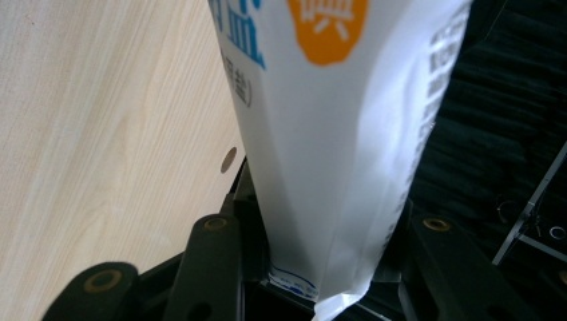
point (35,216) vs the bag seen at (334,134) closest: the bag seen at (334,134)
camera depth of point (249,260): 7.9 cm
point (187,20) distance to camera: 23.1 cm
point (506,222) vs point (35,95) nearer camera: point (35,95)
